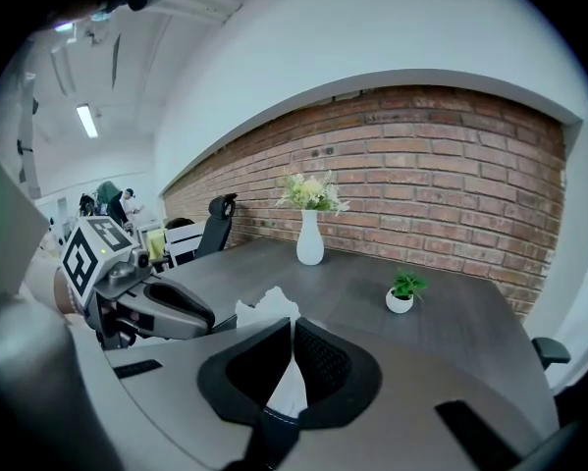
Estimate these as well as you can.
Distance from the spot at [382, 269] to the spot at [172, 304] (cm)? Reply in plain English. The estimated distance from the spot at [382, 269] to the spot at [172, 304] is 58.2 cm.
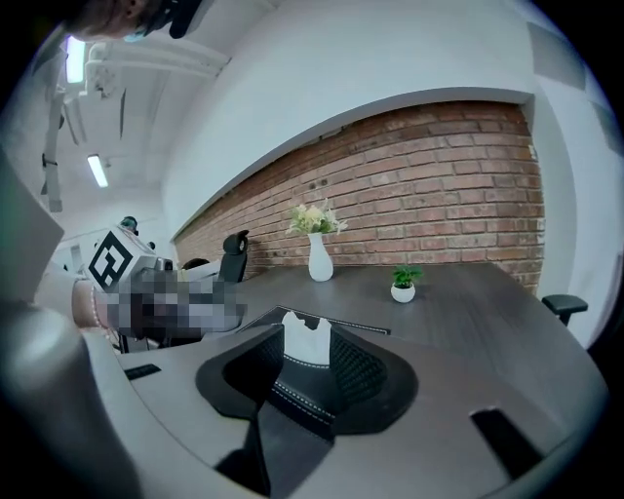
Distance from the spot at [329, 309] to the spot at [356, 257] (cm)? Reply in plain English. The estimated distance from the spot at [329, 309] to the spot at [356, 257] is 38.7 cm.
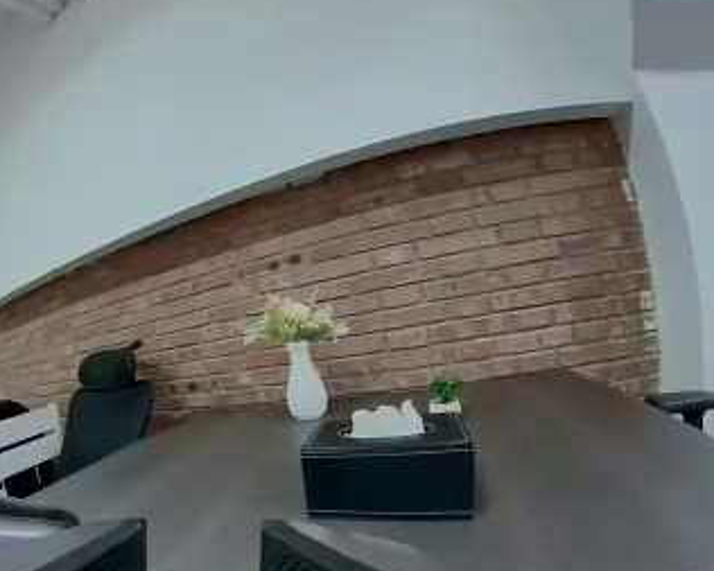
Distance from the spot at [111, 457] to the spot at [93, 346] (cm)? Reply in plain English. The estimated distance from the spot at [111, 457] to the spot at [93, 346] is 71.1 cm.
